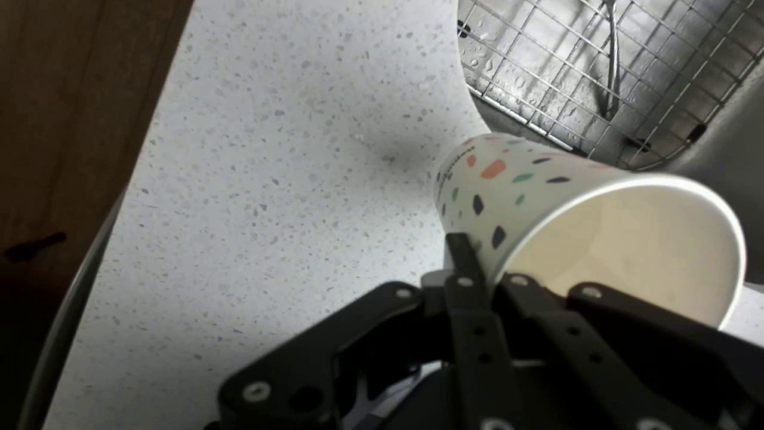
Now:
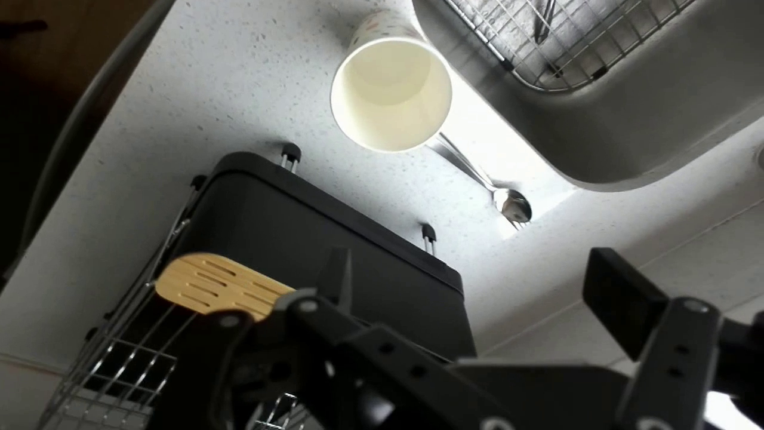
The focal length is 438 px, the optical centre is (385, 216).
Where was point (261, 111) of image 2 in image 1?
[279, 312]
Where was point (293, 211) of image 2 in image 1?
out of view
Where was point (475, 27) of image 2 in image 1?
[527, 121]
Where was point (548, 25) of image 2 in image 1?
[616, 94]
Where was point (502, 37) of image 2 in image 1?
[562, 123]
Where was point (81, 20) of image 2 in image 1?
[97, 222]
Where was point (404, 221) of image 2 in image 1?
hidden
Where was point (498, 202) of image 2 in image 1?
hidden
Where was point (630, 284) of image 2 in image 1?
on the gripper
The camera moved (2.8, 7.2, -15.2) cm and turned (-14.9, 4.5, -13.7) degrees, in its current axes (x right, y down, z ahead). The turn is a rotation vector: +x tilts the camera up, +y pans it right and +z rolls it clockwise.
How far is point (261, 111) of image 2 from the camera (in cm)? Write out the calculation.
In image 1: (279, 312)
Lens distortion: small
With the camera's turn undone = (279, 312) rotated by (14.9, -4.5, 13.7) degrees = (237, 166)
Disparity in y = 166 - 111 = 55 px
Pixels from centre = 166 - 216 = -50 px
Depth = (focal length * move down - pixels from centre * move ahead) / disparity = (438 * 7.2 - (-50) * (-15.2)) / 55 = (3153.6 - 760) / 55 = 2393.6 / 55 = 43.5 cm
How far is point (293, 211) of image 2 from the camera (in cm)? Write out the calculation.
In image 1: out of view, so can't triangulate
Depth by eye ~ 38.2 cm
